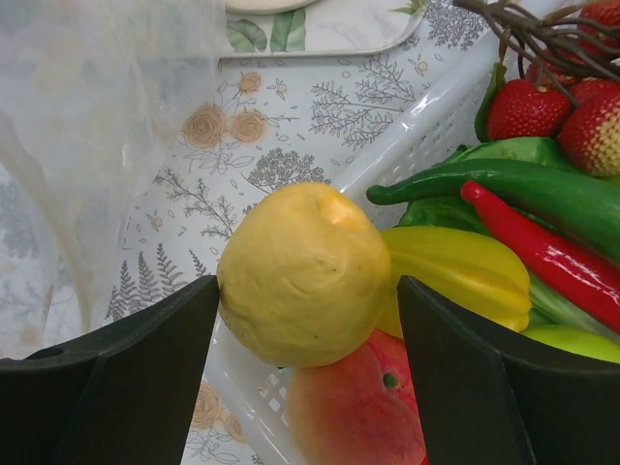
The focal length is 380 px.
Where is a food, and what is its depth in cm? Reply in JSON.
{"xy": [304, 270], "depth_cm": 13.0}
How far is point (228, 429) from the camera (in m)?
0.310
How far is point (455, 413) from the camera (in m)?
0.091
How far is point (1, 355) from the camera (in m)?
0.350
